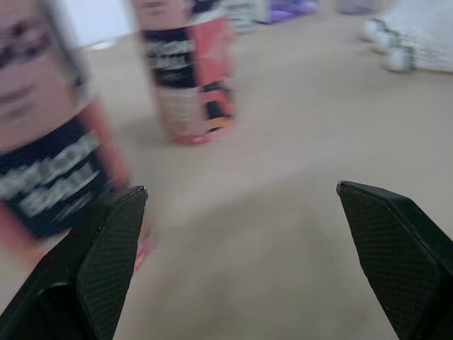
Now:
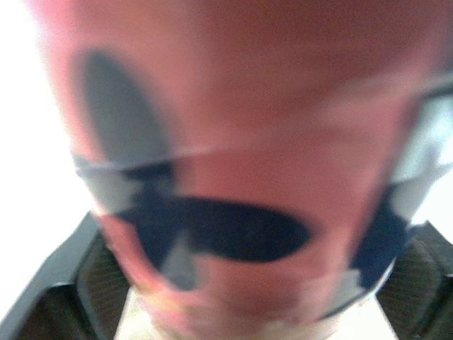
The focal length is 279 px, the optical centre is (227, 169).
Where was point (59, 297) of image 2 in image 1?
on the gripper
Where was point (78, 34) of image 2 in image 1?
out of view
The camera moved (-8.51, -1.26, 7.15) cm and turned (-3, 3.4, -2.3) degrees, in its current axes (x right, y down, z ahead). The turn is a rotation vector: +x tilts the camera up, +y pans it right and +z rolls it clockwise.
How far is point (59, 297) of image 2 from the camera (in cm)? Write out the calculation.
In image 1: it moves with the camera, so can't triangulate
Depth by eye ≈ 5.5 cm
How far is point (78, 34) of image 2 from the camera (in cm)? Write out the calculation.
In image 1: out of view, so can't triangulate
Depth by eye ≈ 3.9 cm
